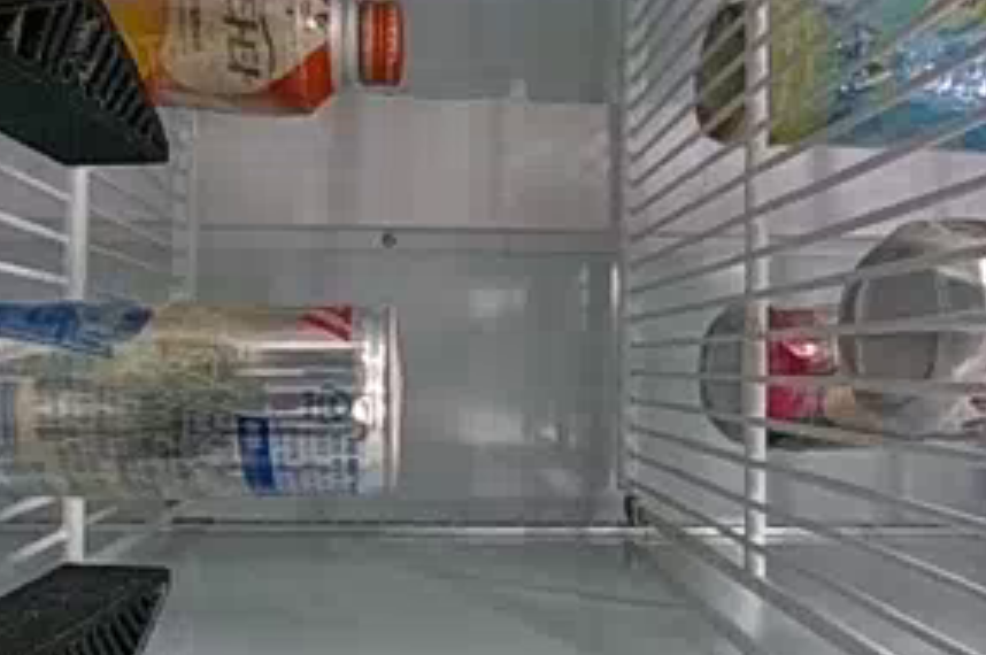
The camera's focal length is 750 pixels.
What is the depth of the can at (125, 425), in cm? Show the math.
True size ≈ 5.1 cm
Opposite edges: (125, 305), (125, 498)
Apparent size = 498 - 305 = 193 px
Depth = focal length * true size / apparent size = 750 * 5.1 / 193 = 19.8 cm
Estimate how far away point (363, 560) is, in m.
0.391
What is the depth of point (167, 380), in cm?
18.9
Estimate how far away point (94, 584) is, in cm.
15.2
